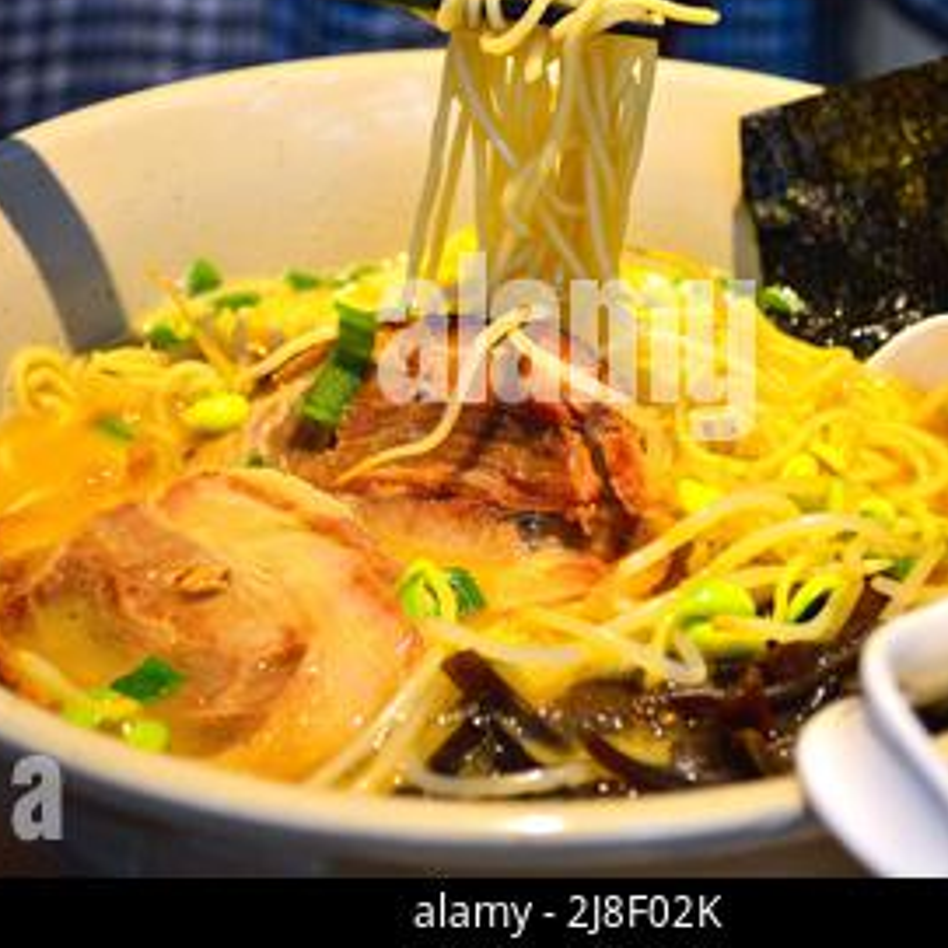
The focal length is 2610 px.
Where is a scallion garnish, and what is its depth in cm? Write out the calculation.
Location: (341, 372)
Endpoints: (313, 442), (365, 309)
Apparent size = sqrt((365 - 313)^2 + (442 - 309)^2) = 143 px
Actual size: about 2.6 cm
Distance = focal length * actual size / apparent size = 2610 * 2.6 / 143 = 47.5 cm
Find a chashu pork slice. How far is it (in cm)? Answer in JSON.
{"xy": [201, 613], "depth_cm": 42.8}
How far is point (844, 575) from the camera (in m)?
0.444
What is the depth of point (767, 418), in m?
0.496
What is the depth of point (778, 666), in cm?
42.7
